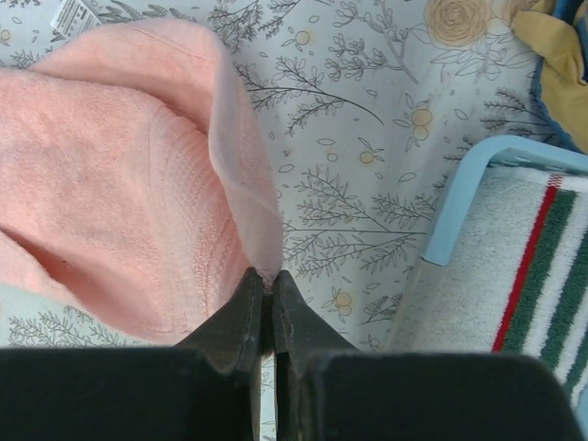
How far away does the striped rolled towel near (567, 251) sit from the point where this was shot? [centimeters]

19.0

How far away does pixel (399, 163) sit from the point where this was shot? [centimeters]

27.5

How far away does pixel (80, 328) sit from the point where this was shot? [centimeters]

30.9

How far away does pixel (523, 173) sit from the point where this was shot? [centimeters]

20.0

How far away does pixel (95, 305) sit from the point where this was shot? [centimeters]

27.8

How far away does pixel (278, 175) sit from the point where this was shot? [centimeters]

28.4

